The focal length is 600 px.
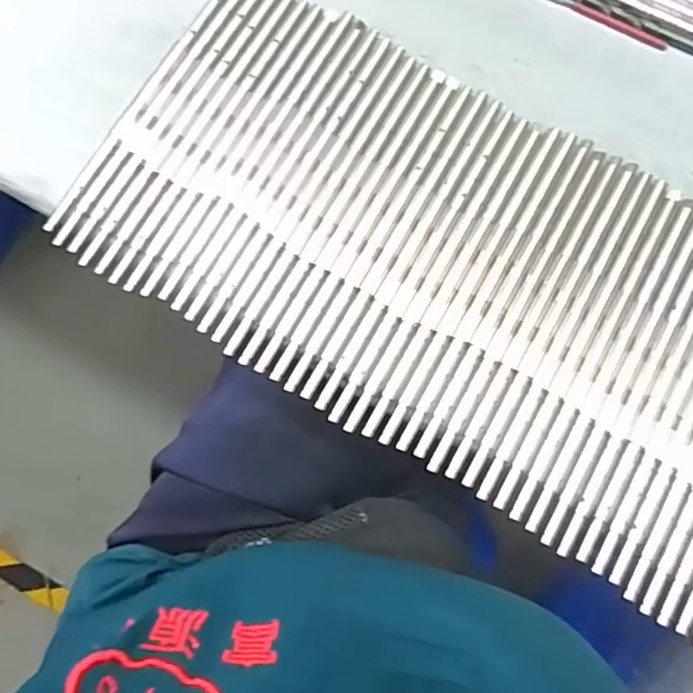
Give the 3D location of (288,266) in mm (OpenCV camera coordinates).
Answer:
(-33, -46, 348)

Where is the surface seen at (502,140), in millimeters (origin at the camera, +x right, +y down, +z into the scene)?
(94, -125, 354)

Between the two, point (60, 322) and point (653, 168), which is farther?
point (60, 322)

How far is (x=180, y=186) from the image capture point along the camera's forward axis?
1.167ft

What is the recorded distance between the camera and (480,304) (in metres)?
0.340

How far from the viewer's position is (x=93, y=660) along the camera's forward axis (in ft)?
0.608

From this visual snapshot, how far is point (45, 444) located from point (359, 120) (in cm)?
95.1

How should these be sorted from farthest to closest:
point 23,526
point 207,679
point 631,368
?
point 23,526
point 631,368
point 207,679

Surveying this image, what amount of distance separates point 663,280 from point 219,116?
28.0 cm

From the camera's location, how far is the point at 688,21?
35.9cm

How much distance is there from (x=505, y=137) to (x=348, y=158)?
0.096 meters

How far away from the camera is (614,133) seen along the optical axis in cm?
35.9

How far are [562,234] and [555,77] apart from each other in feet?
0.344

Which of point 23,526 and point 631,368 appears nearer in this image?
point 631,368

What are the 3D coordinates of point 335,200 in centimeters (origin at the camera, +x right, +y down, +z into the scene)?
(-0.6, -8.7, 35.1)

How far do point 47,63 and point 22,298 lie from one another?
2.541ft

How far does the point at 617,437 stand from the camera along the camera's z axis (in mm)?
327

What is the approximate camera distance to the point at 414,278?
344 mm

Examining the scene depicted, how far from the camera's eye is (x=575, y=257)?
1.124 feet

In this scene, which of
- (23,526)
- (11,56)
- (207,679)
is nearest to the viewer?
(207,679)

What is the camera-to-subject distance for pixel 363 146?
35.6 cm

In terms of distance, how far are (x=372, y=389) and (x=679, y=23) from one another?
0.299 m

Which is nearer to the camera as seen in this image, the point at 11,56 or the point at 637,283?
the point at 637,283
